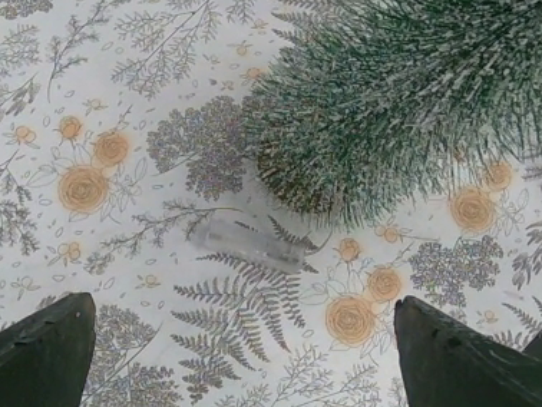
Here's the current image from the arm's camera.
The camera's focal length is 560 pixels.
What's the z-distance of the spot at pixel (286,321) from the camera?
around 17.1 inches
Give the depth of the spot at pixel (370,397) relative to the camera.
around 16.7 inches
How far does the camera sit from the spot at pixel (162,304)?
around 16.8 inches
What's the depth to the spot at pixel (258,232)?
around 17.9 inches
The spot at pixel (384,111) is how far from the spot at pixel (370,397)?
around 9.3 inches
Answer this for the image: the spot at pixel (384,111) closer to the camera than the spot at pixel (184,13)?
yes
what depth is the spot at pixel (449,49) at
around 10.0 inches
